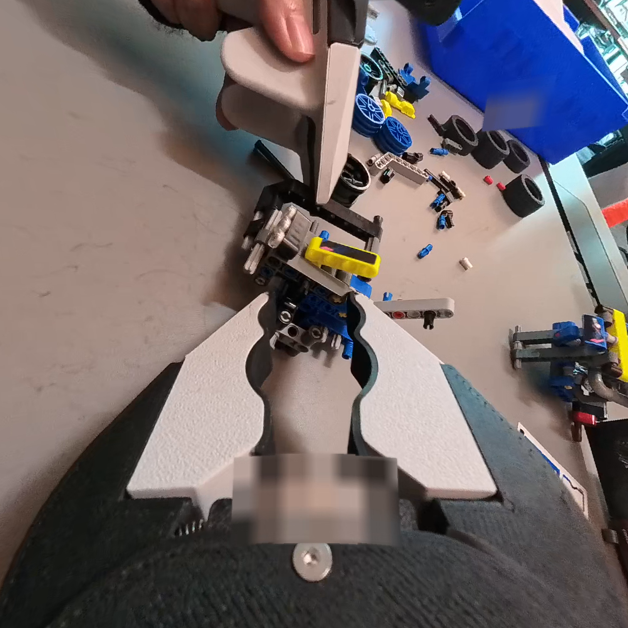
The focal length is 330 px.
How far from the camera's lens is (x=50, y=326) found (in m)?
0.121

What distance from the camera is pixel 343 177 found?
21.7 centimetres

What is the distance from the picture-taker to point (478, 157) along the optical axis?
1.275 feet

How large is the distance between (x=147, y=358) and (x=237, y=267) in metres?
0.063

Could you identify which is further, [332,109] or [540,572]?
[332,109]

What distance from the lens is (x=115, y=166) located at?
16.0cm

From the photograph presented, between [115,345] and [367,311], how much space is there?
9.8 cm

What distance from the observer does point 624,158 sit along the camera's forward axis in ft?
6.654

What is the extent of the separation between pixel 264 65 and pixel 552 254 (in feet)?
1.276

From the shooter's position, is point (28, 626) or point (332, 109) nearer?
point (28, 626)

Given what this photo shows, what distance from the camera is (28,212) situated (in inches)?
5.23

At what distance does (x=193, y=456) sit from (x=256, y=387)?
0.038 m

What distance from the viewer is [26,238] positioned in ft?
0.423

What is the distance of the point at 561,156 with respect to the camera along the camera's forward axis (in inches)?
20.47

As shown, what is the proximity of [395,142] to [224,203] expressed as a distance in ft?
0.564

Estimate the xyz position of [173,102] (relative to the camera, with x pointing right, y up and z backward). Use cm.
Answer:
(-8.1, 12.0, -19.5)

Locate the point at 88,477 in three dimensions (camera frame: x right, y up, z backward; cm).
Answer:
(-4.3, -3.2, -6.3)

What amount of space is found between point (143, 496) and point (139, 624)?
22mm

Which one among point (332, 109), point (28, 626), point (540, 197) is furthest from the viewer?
point (540, 197)

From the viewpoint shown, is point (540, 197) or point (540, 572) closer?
point (540, 572)

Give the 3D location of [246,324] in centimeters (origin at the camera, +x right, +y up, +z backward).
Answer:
(-2.2, -0.4, -10.9)

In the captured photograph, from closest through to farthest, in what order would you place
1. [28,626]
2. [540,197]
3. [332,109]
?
[28,626] < [332,109] < [540,197]

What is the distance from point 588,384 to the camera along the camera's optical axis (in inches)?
10.25
